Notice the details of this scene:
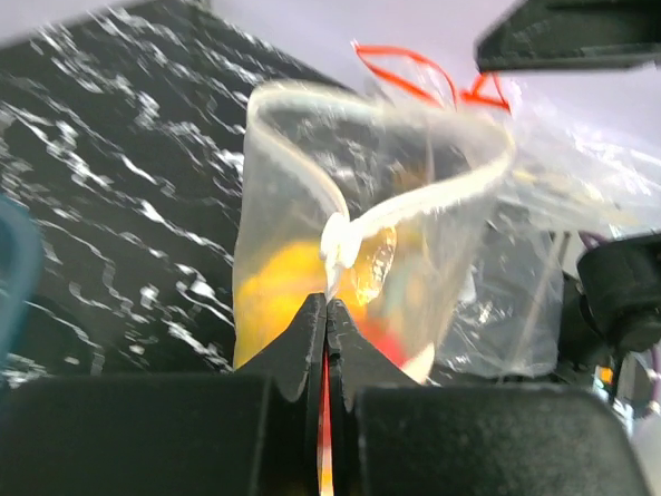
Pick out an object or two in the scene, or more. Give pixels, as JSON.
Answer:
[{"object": "pale zipper", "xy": [421, 210]}]

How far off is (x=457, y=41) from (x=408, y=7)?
88 millimetres

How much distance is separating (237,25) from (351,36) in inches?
7.74

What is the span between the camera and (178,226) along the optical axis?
0.45 m

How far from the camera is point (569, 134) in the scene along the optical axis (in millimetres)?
494

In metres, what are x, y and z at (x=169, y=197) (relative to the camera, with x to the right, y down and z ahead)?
(-0.175, -0.055, 0.475)

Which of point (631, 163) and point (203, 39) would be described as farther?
point (203, 39)

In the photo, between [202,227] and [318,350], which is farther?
[202,227]

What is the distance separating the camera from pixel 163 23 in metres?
0.69

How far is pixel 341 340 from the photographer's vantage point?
102 mm

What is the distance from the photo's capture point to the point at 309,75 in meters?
0.69

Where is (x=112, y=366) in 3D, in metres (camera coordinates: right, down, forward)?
(-0.179, 0.097, 0.354)

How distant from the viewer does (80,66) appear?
578mm

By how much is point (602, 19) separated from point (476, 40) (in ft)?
1.53

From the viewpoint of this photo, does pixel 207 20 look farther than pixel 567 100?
Yes

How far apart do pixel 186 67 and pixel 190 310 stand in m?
0.40

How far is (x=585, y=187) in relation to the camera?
47.0cm

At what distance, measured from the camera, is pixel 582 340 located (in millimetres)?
417
